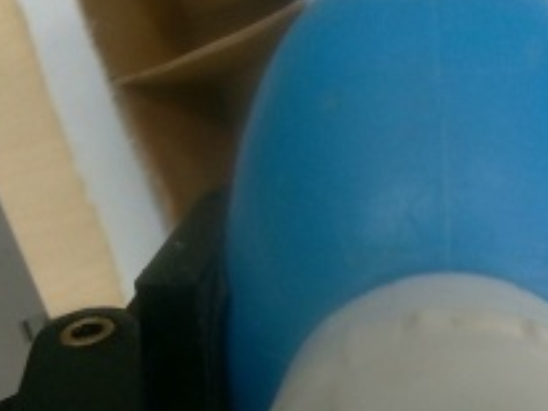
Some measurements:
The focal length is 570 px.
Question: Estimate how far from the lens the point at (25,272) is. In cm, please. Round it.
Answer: Roughly 126 centimetres

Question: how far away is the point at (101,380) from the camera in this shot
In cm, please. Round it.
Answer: Roughly 6 centimetres

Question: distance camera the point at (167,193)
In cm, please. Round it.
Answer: Roughly 29 centimetres

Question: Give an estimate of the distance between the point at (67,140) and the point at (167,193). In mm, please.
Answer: Roughly 220 millimetres

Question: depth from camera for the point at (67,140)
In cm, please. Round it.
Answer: Roughly 47 centimetres

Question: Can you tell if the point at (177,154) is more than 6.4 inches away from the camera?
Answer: Yes

